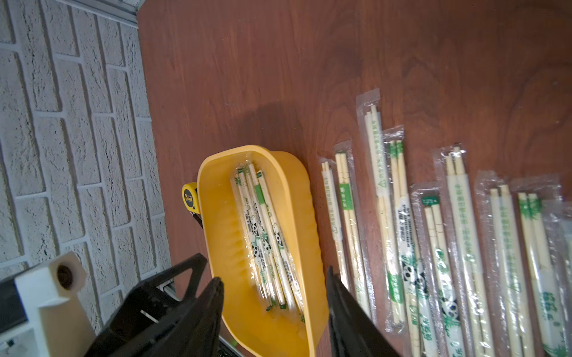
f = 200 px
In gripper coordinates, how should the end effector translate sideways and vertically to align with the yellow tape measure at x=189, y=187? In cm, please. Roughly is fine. 17 cm left and 10 cm down
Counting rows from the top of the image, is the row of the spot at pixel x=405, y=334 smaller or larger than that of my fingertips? larger
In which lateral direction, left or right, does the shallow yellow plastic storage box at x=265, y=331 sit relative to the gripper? left
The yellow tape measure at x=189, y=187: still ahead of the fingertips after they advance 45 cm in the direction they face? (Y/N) N
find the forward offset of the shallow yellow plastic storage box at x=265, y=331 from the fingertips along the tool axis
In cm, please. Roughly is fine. 10 cm
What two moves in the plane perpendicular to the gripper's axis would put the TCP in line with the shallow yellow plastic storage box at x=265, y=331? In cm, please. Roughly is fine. 2 cm left and 22 cm down
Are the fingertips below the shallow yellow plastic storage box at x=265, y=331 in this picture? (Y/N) N
